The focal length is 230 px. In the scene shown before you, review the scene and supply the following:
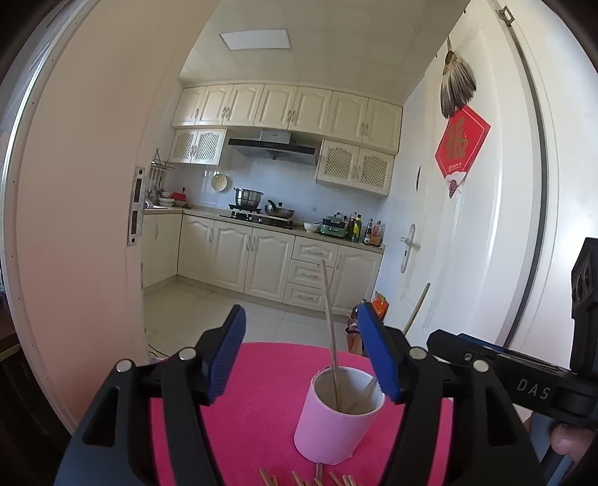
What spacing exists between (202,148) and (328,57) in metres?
1.679

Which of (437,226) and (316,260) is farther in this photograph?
(316,260)

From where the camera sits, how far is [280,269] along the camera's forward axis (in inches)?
84.44

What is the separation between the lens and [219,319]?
5.798ft

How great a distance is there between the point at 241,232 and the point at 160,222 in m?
0.786

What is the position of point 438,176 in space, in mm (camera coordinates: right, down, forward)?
(587, -313, 818)

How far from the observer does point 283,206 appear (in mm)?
2523

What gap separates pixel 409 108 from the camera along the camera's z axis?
1.687m

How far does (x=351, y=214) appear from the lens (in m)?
2.440

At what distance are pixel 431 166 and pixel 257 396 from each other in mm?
1093

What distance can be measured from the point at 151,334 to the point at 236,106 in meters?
2.309

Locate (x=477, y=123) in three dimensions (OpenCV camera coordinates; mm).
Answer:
(578, -414, 494)

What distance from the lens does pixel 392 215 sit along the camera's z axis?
1.946 meters

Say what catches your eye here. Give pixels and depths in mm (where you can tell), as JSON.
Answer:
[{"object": "chopstick", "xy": [329, 317]}, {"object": "cup", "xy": [338, 415], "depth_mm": 165}]

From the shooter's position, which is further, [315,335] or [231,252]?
[231,252]

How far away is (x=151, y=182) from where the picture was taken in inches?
85.71

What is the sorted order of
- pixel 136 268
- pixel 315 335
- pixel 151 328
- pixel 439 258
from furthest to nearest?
pixel 315 335, pixel 151 328, pixel 439 258, pixel 136 268

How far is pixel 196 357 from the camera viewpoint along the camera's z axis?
7.2 centimetres
